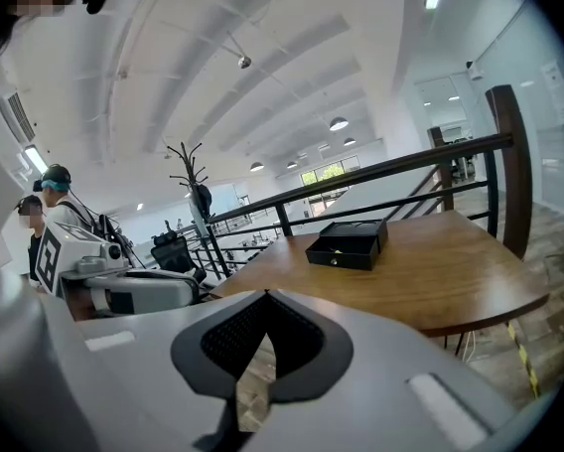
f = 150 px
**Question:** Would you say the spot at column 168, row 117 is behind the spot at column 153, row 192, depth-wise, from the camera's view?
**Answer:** nope

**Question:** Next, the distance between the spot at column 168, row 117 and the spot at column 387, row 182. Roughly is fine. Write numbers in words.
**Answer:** fifteen feet

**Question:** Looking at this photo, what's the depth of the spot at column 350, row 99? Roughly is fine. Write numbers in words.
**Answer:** twelve feet

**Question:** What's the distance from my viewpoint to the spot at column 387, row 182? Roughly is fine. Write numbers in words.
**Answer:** six feet

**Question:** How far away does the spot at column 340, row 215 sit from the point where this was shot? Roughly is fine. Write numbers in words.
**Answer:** three feet

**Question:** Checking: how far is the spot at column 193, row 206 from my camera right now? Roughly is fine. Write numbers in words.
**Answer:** four feet

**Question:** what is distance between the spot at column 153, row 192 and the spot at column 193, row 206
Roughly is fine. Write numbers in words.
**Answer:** thirteen feet

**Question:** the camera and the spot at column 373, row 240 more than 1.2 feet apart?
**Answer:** yep

